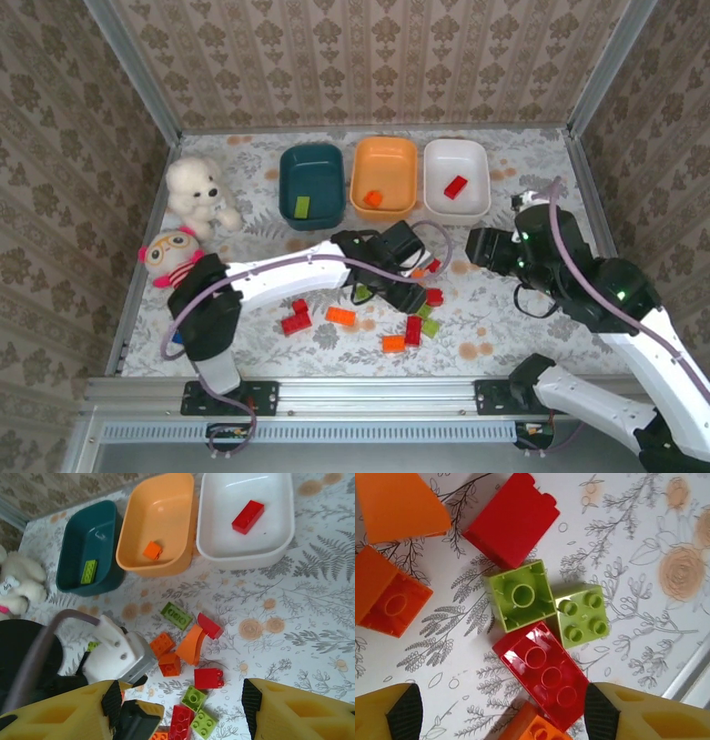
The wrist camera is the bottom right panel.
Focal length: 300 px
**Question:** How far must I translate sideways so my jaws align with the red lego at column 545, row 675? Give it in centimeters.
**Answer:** The lateral shift required before the jaws line up with the red lego at column 545, row 675 is 2.6 cm to the right.

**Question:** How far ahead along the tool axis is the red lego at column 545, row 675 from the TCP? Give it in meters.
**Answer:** The forward offset of the red lego at column 545, row 675 from the gripper's fingertips along the approach axis is 0.065 m.

